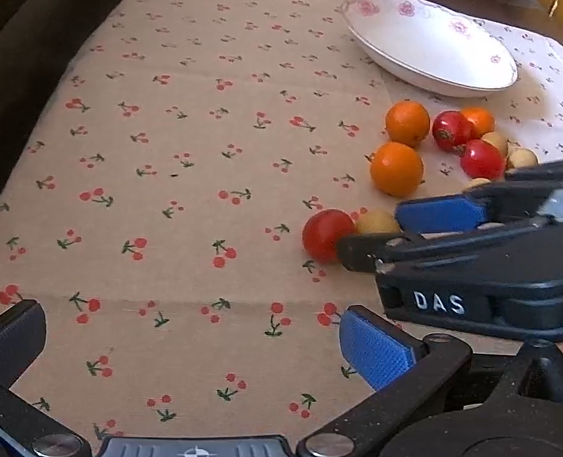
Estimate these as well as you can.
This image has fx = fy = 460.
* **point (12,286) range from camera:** 20.6 cm
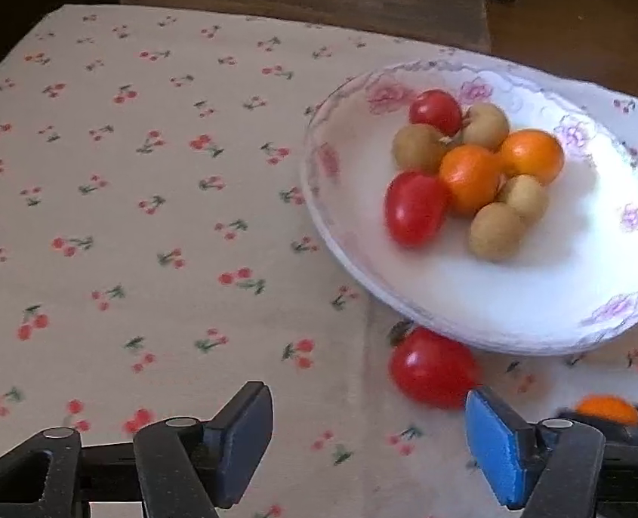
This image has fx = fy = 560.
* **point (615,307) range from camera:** 23.2 cm
